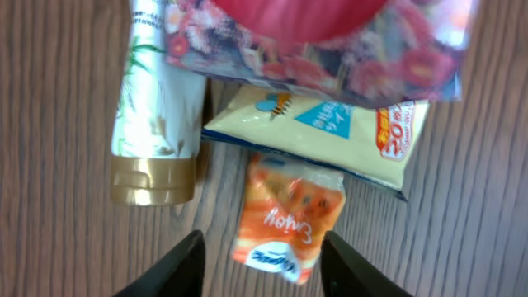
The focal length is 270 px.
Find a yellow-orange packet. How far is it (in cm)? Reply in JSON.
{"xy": [294, 197], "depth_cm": 15.6}
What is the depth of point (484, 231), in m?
0.187
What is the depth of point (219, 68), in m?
0.113
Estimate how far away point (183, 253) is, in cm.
7.4
